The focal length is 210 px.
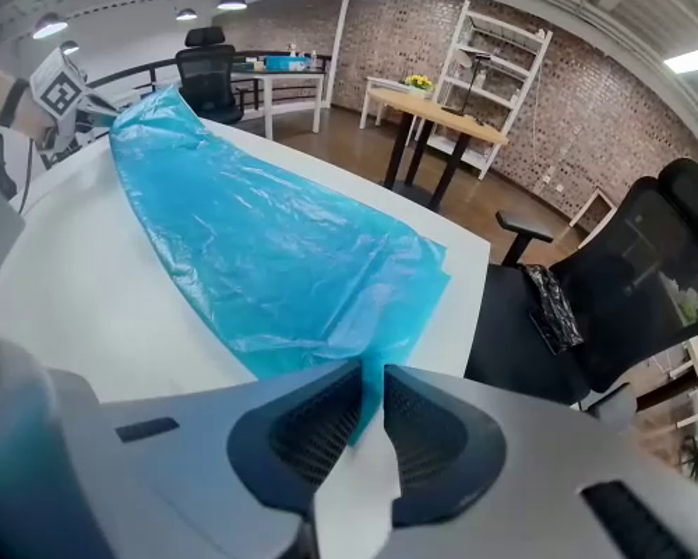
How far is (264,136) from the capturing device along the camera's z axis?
6.905ft

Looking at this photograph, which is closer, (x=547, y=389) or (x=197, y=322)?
(x=197, y=322)

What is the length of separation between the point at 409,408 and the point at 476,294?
120 mm

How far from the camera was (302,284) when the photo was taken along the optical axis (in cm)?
14.4

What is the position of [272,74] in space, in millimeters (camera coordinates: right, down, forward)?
(-768, -1856, 1402)

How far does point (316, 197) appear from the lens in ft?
0.64

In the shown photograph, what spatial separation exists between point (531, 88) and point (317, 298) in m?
3.59

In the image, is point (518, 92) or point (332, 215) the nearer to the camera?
point (332, 215)

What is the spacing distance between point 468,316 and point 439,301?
2.6cm

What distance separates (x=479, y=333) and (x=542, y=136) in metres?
3.27

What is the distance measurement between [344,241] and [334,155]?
2.20 meters

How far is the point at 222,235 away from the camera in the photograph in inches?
6.30

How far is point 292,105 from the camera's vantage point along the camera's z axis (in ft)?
9.40

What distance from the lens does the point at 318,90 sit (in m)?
1.91

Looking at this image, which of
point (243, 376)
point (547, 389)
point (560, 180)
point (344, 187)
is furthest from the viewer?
point (560, 180)

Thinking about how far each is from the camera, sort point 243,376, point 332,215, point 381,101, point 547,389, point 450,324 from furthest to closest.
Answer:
point 381,101, point 547,389, point 332,215, point 450,324, point 243,376

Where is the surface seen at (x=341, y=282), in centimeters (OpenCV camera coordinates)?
(-0.5, 0.2, 14.4)

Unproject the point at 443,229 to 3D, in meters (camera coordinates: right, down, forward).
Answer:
(0.097, -0.050, 0.200)

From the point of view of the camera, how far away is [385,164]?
6.611 feet

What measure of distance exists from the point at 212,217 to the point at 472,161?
10.111 feet

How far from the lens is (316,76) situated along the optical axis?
1.71m

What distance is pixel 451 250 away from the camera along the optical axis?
0.604 ft

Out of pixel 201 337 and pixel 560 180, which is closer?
pixel 201 337
